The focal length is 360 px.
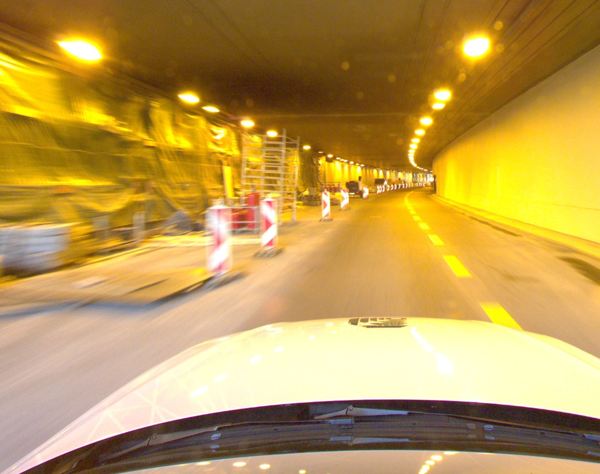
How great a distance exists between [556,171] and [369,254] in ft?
19.5

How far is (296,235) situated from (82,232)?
494cm

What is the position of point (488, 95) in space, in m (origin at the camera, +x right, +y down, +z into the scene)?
(6.34, -4.64, 10.64)

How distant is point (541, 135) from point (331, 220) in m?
8.30

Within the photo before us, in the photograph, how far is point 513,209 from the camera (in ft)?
39.4

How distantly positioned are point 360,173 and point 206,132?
45010mm

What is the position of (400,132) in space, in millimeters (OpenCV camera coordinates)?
(5964, -6024, 19965)

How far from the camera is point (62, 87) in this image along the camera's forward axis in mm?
8706

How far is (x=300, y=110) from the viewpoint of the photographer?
1426cm

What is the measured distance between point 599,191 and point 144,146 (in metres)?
12.0

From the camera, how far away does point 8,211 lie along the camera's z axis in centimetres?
773

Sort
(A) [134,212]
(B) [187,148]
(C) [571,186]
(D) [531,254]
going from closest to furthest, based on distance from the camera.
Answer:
(D) [531,254] < (C) [571,186] < (A) [134,212] < (B) [187,148]

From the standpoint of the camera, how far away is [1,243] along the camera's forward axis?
7213 millimetres

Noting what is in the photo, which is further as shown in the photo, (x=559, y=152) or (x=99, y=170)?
(x=99, y=170)

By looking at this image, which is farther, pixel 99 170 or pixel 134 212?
pixel 134 212

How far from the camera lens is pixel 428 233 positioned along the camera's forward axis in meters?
10.1

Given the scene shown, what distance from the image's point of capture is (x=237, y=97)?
12.6 metres

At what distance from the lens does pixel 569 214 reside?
319 inches

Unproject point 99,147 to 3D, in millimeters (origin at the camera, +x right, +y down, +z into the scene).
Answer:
(-4794, -2248, 9827)

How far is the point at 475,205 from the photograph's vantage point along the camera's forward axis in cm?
1754

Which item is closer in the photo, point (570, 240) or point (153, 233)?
point (570, 240)

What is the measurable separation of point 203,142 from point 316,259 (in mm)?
9232

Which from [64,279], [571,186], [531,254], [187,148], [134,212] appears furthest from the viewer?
[187,148]
